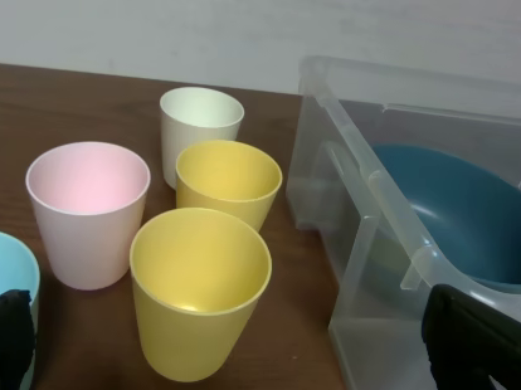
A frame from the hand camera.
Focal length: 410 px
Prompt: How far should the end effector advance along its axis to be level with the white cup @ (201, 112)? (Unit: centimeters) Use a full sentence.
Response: In the gripper's forward direction, the gap from the tips to the white cup @ (201, 112) measures 30.1cm.

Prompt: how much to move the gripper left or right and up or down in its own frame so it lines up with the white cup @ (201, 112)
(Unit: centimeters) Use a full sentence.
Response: To line the gripper up with the white cup @ (201, 112) in its own frame, it should move 1.8cm left and 5.5cm down.

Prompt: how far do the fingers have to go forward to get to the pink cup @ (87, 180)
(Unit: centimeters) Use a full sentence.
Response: The gripper's remaining advance to be level with the pink cup @ (87, 180) is 18.9cm.

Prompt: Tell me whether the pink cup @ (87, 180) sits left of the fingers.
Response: Yes.

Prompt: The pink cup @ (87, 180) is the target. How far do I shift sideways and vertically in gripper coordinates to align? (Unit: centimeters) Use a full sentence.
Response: To center the pink cup @ (87, 180) on the tool axis, the gripper moves 9.6cm left and 6.8cm down.

